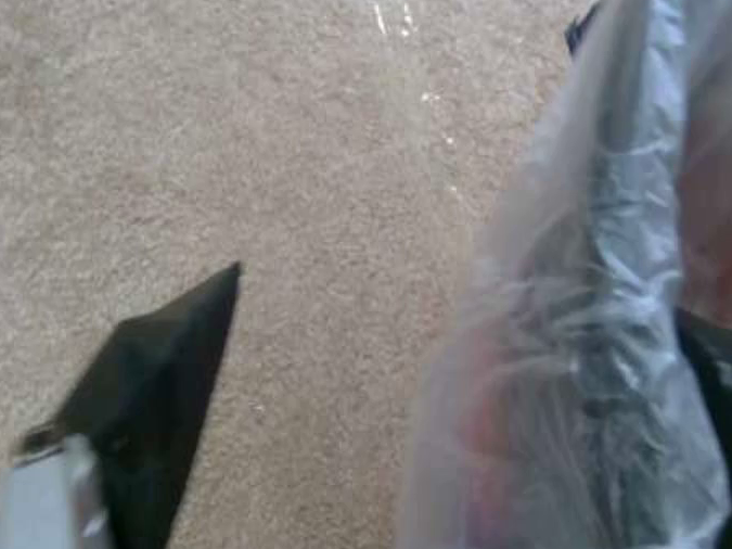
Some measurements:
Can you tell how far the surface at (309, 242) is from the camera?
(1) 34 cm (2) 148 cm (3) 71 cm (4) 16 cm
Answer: 1
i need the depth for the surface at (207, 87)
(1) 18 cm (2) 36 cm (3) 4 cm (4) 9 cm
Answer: 2
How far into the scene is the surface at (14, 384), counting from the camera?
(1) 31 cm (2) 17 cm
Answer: 1
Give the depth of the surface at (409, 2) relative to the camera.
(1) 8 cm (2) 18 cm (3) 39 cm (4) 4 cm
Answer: 3
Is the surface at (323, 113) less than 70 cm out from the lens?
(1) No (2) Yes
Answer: 2
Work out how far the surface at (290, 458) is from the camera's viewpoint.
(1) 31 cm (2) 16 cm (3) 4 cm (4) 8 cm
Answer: 1
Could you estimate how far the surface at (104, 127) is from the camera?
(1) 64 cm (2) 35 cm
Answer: 2
